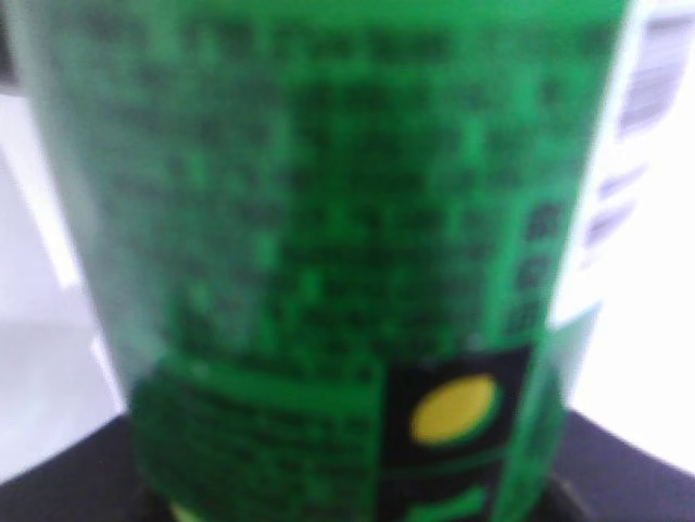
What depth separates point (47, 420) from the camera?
0.475 feet

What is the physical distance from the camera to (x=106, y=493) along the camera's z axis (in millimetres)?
63

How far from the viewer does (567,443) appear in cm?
7.1

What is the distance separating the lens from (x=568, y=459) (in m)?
0.07

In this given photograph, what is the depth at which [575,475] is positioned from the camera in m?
0.07

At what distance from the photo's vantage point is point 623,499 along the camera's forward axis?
0.06 metres

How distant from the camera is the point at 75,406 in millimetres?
155

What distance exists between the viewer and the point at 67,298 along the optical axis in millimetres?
155

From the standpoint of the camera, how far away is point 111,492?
0.06m
